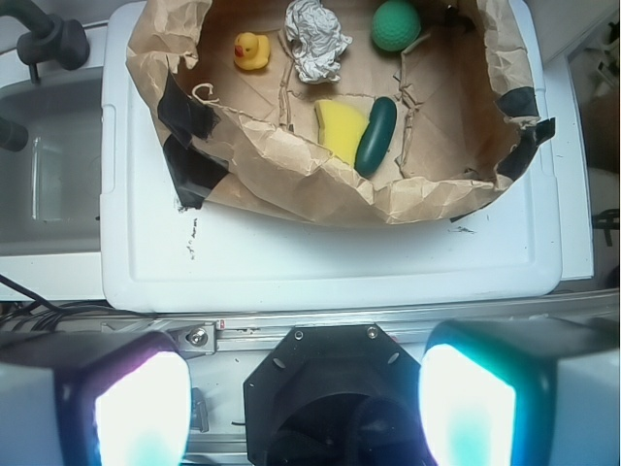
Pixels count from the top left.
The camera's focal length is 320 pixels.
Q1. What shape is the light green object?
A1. It is round like a ball.

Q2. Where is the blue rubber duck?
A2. The duck is yellow, in the paper bag.

Q3. 20 cm: is the pickle at (375,136) farther than that from the camera?
A3. yes

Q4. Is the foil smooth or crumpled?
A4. The foil is crumpled.

